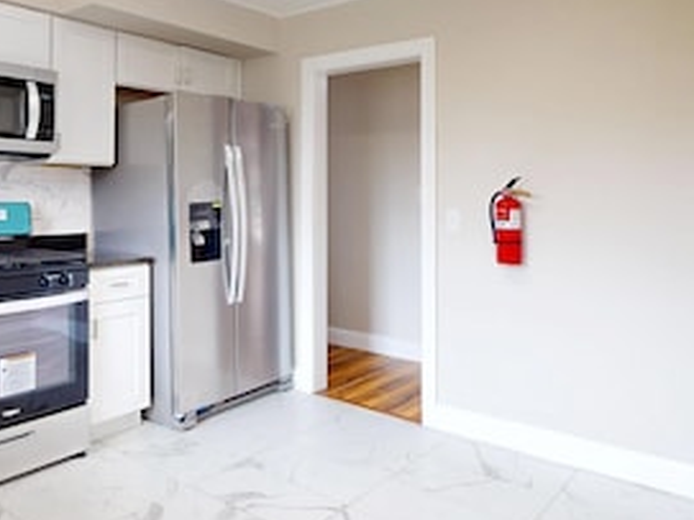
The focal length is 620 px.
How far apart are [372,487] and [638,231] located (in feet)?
5.13

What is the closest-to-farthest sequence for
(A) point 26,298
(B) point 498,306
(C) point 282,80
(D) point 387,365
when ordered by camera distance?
(A) point 26,298 → (B) point 498,306 → (C) point 282,80 → (D) point 387,365

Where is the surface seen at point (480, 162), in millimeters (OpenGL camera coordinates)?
(643, 503, -3164)

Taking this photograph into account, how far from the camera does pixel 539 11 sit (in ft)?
9.62

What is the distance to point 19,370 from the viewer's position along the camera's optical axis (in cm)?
264

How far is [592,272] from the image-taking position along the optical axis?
2927 millimetres

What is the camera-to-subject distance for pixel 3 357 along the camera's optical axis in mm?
2590

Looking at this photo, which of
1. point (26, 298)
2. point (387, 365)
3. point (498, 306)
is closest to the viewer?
point (26, 298)

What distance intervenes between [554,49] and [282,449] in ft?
7.45

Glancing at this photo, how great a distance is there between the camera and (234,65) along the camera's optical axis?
3951mm

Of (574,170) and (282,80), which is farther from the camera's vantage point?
(282,80)

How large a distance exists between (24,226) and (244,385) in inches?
58.4

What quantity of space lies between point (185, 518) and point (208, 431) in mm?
848

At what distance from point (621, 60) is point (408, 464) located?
6.63 feet

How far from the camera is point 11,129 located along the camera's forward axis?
8.84 ft

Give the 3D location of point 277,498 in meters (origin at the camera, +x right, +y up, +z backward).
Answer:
(-0.30, -0.94, -2.61)

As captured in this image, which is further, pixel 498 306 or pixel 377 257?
pixel 377 257

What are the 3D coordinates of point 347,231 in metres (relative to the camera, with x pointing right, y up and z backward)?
(-0.03, 0.26, -5.15)

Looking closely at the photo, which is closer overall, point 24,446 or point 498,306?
point 24,446

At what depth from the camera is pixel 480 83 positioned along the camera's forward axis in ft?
10.3

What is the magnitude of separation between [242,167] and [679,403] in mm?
2344

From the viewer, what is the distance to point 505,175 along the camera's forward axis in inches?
122

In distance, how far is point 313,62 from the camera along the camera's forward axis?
368 cm
